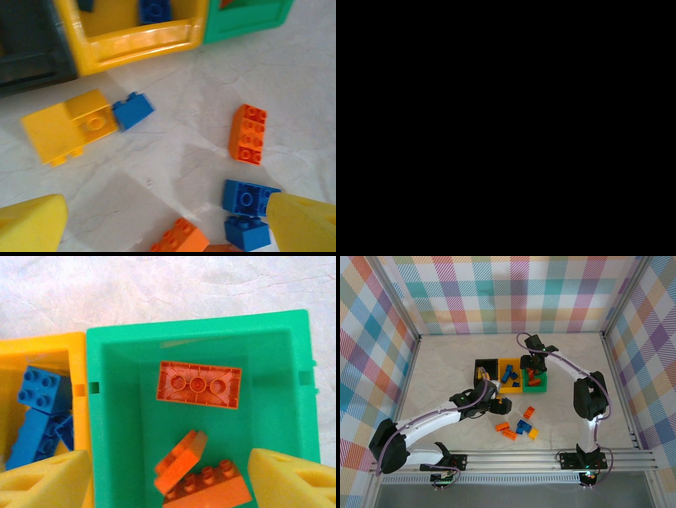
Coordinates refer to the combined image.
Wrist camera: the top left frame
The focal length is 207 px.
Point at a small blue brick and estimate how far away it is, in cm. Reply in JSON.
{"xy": [132, 110], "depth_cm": 17.5}
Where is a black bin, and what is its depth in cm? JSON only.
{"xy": [31, 58], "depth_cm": 14.5}
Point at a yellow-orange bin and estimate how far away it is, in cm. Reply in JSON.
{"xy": [137, 42], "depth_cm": 17.4}
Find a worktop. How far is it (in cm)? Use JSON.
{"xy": [294, 79], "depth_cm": 28.1}
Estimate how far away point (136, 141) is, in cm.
20.4
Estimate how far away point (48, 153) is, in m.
0.152
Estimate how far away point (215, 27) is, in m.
0.199
